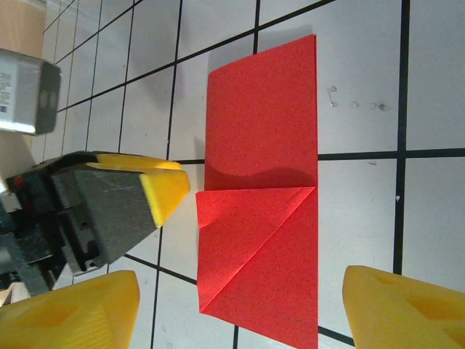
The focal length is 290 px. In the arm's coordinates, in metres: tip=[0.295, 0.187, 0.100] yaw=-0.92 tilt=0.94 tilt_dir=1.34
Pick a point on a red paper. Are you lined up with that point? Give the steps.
Red paper: at (257, 205)
Where the gripper would land if lowered straight down: (344, 262)
Error right in the picture ≈ -0.057 m
Error up in the picture ≈ 0.036 m
Picture right, in the arm's axes = (cos(yaw), sin(yaw)) = (cos(-0.92), sin(-0.92)) = (0.606, -0.796)
Picture up, in the arm's axes = (-sin(yaw), cos(yaw)) = (0.796, 0.606)
Move = error right × picture right + error up × picture up = -0.057 × (0.606, -0.796) + 0.036 × (0.796, 0.606) = (-0.006, 0.067) m
New position = tip + move = (0.295, 0.187) + (-0.006, 0.067) = (0.289, 0.254) m
Distance to move = √((-0.006)² + 0.067²) = 0.067 m
Lined up (within 0.02 m)? 0.067 ≥ 0.02, so no
